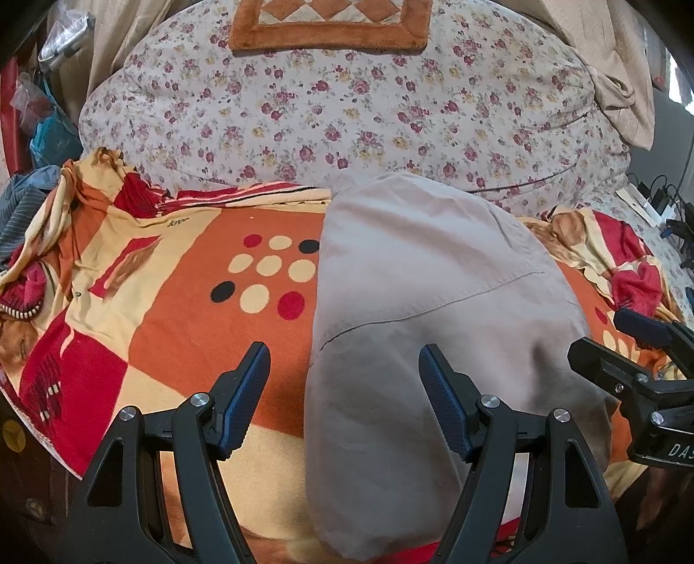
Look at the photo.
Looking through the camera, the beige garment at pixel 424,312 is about 7 in away.
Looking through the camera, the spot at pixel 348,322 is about 7 in away.
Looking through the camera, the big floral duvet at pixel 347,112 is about 17 in away.
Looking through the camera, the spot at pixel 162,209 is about 17 in away.
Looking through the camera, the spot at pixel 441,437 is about 5 in away.
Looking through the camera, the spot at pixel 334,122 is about 17 in away.
